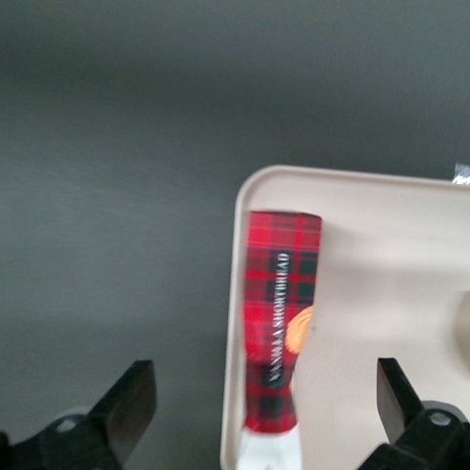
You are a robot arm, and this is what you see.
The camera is 0.311m above the work surface.
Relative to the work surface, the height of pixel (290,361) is 0.105m.
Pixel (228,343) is 0.000m above the work surface.
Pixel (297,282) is 0.103m above the work surface.
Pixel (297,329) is 0.104m above the work surface.
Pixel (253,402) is 0.103m above the work surface.
